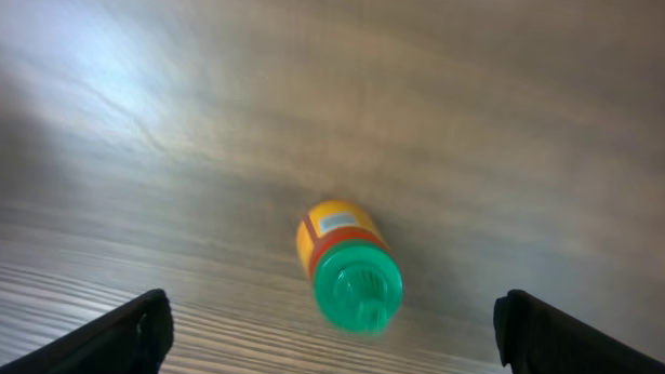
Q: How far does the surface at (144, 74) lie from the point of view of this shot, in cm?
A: 30.3 cm
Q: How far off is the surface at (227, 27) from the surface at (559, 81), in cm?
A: 31.4 cm
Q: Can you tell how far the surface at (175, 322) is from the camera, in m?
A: 0.308 m
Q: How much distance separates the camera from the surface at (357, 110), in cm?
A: 31.7 cm
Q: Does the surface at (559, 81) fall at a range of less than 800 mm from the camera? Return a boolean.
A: true
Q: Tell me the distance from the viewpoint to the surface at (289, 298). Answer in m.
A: 0.315 m
